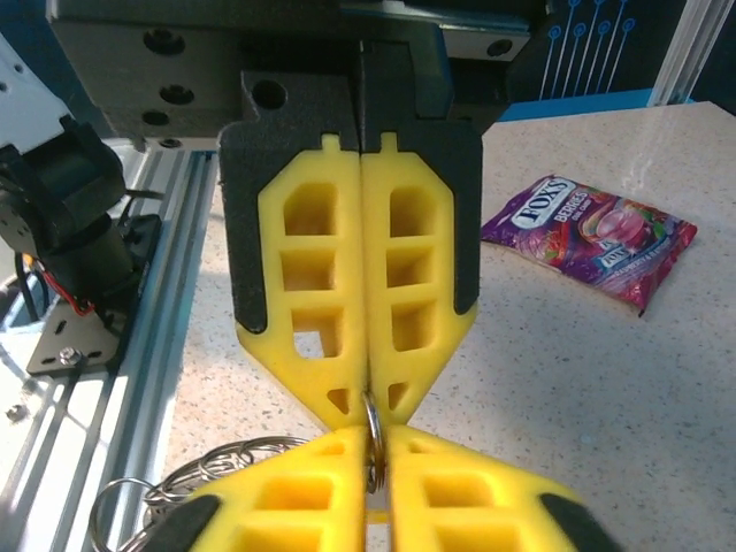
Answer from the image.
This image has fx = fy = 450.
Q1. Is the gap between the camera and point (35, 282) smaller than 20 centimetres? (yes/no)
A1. no

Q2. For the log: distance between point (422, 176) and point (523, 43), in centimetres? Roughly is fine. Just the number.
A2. 5

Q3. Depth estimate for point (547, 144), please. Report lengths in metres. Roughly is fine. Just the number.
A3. 0.58

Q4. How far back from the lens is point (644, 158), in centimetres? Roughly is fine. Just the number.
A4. 55

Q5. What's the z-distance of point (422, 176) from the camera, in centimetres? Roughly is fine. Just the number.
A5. 9

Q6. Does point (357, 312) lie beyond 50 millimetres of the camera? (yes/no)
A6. yes

